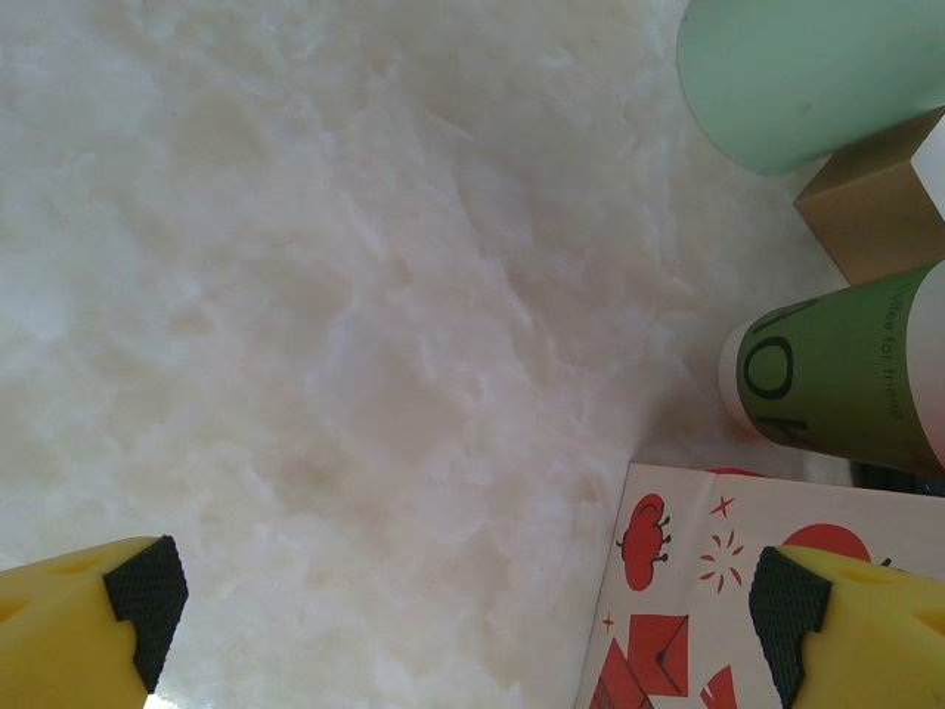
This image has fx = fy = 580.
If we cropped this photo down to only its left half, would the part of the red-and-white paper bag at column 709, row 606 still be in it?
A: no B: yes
A
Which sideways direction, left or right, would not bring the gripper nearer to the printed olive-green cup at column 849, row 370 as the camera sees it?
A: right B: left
B
